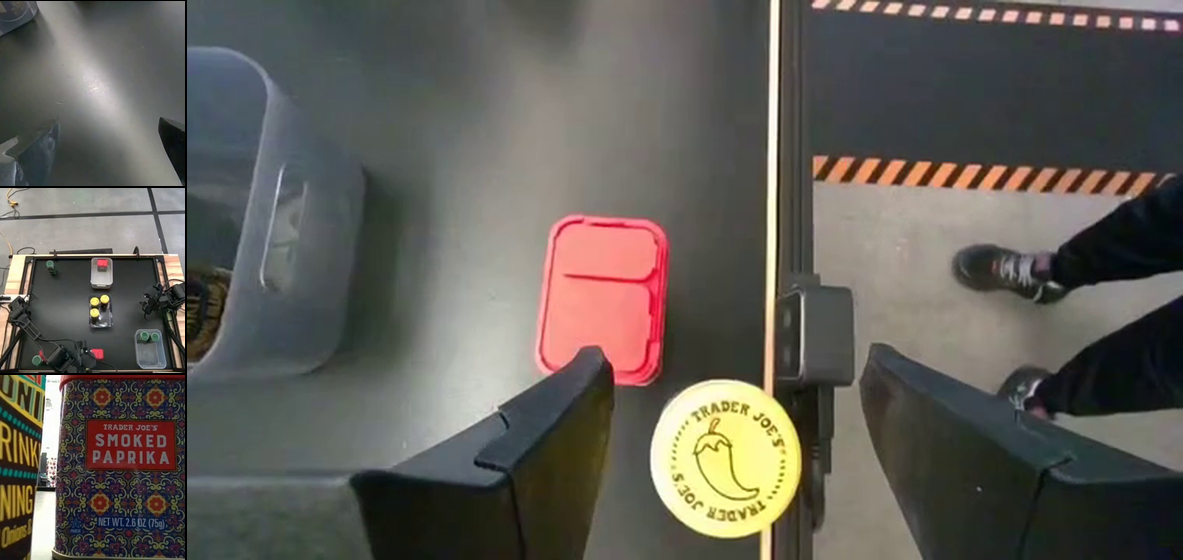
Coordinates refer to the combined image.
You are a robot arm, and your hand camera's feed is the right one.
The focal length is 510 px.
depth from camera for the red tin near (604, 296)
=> 193 millimeters
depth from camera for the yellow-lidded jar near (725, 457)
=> 158 millimeters
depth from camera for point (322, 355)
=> 255 millimeters
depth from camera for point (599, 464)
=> 91 millimeters
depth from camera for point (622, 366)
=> 188 millimeters
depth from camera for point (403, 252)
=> 274 millimeters
